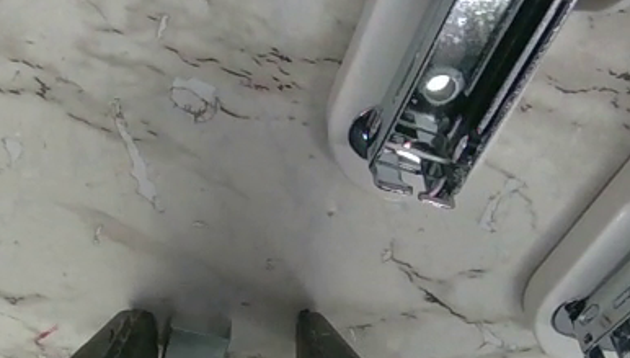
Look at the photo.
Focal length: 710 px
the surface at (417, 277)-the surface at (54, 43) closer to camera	The surface at (54, 43).
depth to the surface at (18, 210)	0.131 m.
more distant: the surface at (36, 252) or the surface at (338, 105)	The surface at (36, 252).
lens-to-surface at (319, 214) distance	0.135 m.
